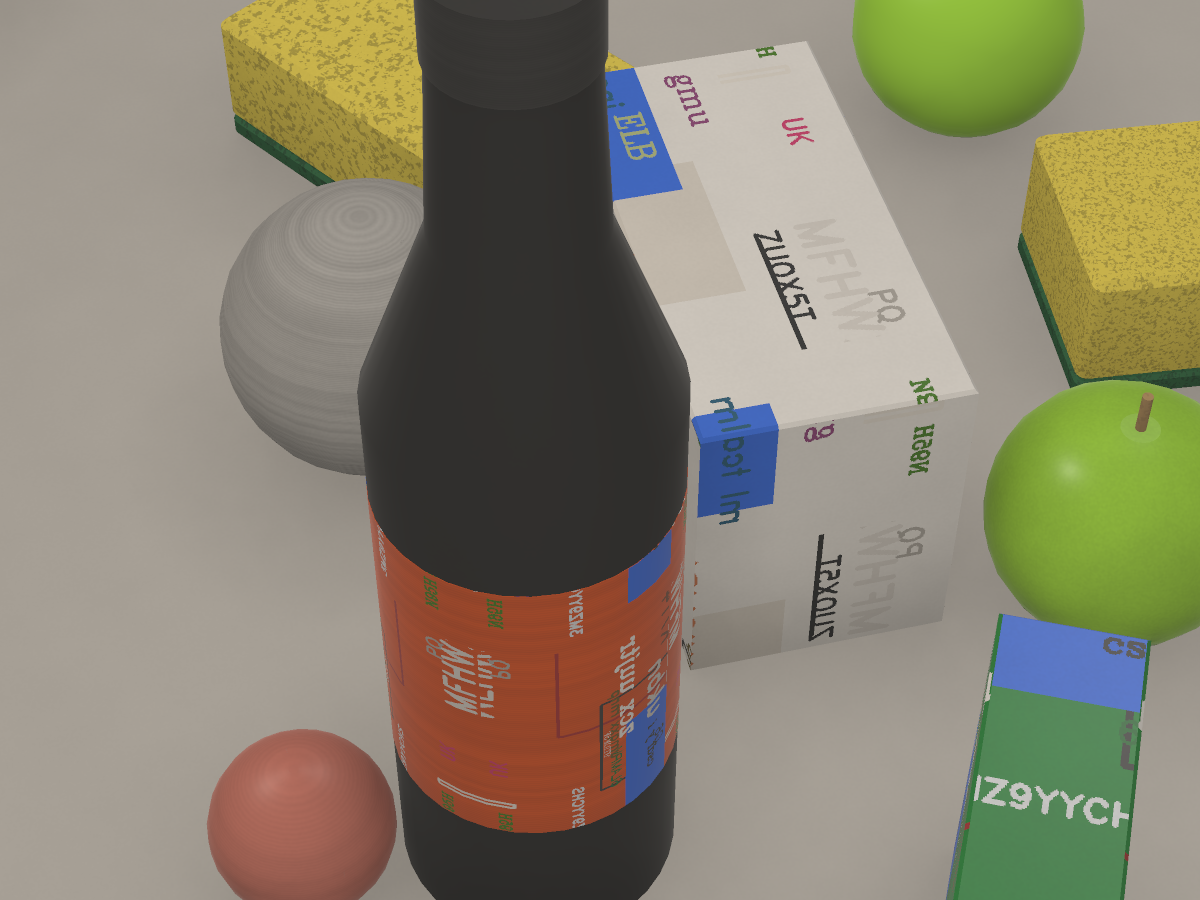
Which is farther out, the spot at pixel (193, 458) or the bottle at (527, 479)?

The spot at pixel (193, 458)

If I'm looking through this camera, how far away is the box at (791, 356), in cm?

52.5 cm

What's the depth of the ball at (302, 819) in this frame, in cm?

49.5 cm

If you stretched a string from the ball at (302, 819) straight to the spot at pixel (450, 76), how long would it be, in cm?

18.6 cm

Please verify whether the lens is less than 30 cm from the spot at pixel (278, 319). (Y/N)

N

What is the distance between the camera and the spot at pixel (636, 777), in cm?

49.0 cm

